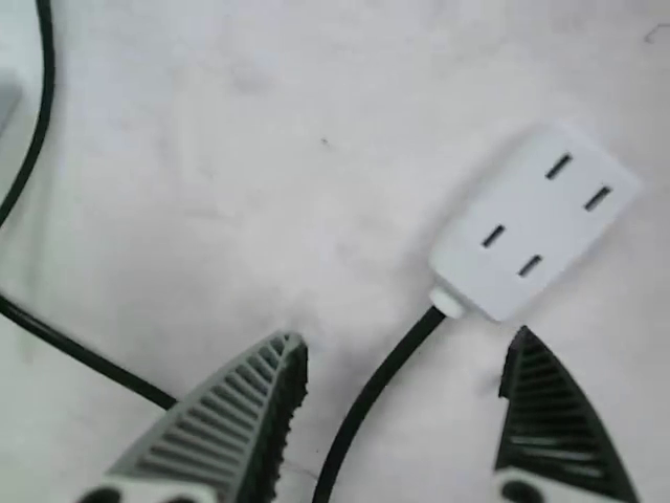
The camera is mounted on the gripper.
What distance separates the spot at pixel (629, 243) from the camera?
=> 0.135 meters
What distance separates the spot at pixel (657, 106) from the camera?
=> 0.121 meters
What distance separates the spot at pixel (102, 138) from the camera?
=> 0.146 meters
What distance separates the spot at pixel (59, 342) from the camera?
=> 0.170 meters
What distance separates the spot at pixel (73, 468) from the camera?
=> 0.189 meters
